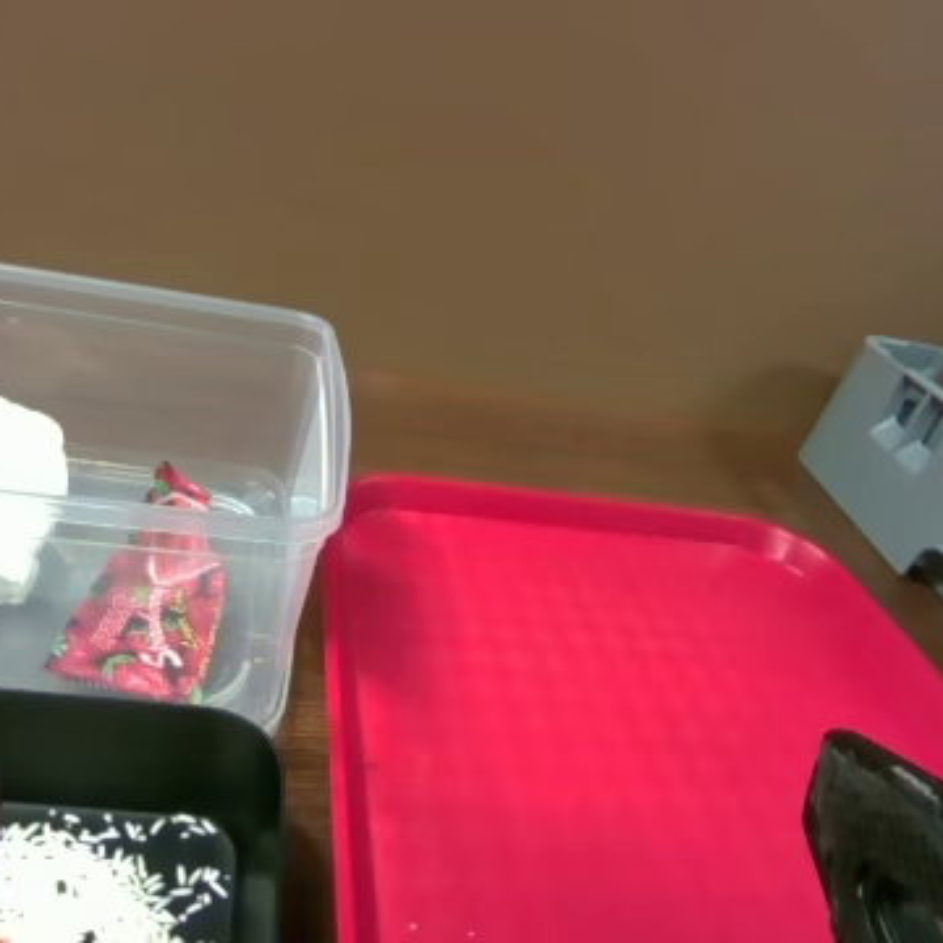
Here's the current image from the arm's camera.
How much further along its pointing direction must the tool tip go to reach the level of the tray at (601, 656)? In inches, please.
9.7in

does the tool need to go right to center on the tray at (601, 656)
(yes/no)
yes

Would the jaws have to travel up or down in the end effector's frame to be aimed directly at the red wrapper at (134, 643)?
down

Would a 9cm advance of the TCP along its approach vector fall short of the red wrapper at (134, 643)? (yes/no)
yes

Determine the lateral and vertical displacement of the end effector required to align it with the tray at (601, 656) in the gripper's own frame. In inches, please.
right 3.6in, down 6.9in

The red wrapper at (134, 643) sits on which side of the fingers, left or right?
left

